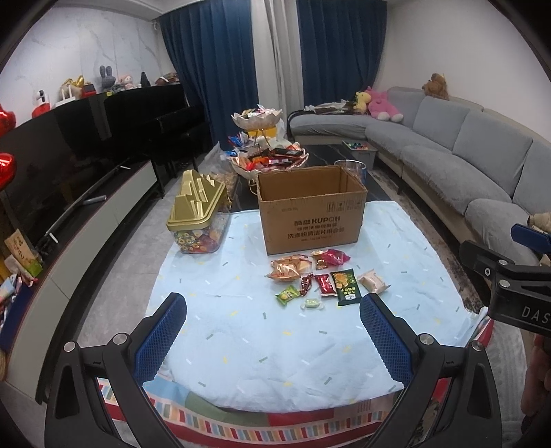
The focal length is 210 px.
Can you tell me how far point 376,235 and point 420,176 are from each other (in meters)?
0.880

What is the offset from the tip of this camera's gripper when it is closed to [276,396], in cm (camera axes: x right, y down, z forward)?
(0.6, 21.6, 12.8)

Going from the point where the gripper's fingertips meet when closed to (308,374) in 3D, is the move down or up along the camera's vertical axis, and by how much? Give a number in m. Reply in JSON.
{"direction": "down", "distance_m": 0.189}

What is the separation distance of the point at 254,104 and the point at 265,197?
91.36 inches

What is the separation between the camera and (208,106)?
2299mm

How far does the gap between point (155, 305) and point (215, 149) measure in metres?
0.585

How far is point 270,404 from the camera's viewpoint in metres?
0.249

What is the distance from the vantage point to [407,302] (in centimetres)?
35.4

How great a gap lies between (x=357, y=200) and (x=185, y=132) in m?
2.043

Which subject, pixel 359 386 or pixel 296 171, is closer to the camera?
pixel 359 386

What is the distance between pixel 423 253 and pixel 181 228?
611 millimetres

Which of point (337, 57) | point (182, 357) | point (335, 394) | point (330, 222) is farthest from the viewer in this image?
point (337, 57)

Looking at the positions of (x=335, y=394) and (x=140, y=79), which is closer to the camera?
(x=335, y=394)

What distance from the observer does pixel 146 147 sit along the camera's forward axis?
151.5cm

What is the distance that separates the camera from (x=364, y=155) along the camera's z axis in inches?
66.54

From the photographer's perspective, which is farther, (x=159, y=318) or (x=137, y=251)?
(x=137, y=251)

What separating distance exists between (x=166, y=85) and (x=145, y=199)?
148.4 cm

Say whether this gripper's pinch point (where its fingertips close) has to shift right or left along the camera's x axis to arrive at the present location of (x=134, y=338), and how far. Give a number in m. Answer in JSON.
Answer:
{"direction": "left", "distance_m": 0.057}

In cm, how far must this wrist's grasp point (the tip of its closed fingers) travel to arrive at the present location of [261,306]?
28.9

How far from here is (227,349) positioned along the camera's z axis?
0.331m

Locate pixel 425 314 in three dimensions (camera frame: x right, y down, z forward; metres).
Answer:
(0.305, 0.161, 0.322)

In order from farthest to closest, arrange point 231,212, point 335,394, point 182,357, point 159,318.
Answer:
1. point 231,212
2. point 182,357
3. point 335,394
4. point 159,318

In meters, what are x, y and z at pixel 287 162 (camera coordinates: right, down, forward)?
(0.048, -0.238, 0.680)

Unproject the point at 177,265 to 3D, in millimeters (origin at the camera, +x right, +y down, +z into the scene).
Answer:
(-244, 80, 502)

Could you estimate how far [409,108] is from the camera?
5.494 feet

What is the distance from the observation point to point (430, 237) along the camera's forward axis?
1026 millimetres

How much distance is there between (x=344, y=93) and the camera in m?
2.248
